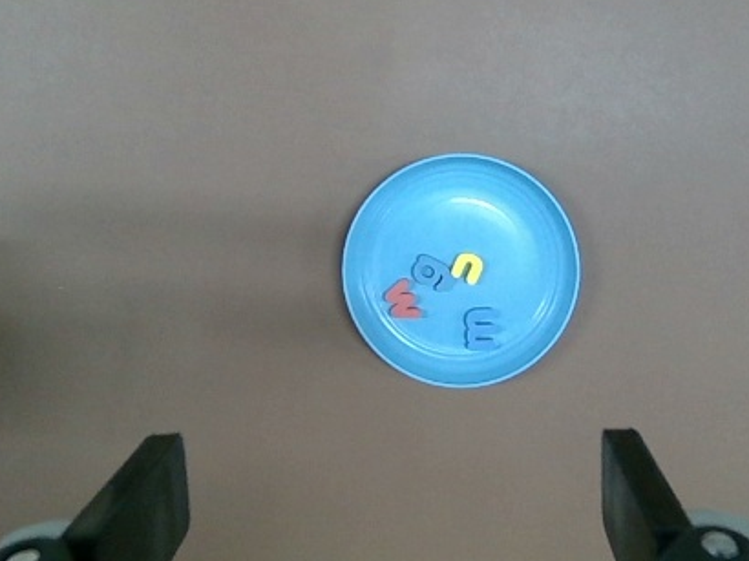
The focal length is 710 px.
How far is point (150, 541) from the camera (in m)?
0.130
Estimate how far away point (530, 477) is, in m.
0.625
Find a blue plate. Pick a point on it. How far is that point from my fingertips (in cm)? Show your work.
Where the fingertips would meet: pixel (395, 441), depth ~ 16.4 cm
Blue plate: pixel (461, 264), depth ~ 60.7 cm
Forward = object depth - fingertip depth = 60.7 - 16.4 = 44.3 cm
Right of the fingertips ~ 2.7 cm
Down from the fingertips ~ 0.9 cm
Straight-line distance = sqrt(forward**2 + right**2 + down**2) = sqrt(44.3**2 + 2.7**2 + 0.9**2) = 44.4 cm
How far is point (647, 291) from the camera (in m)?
0.613
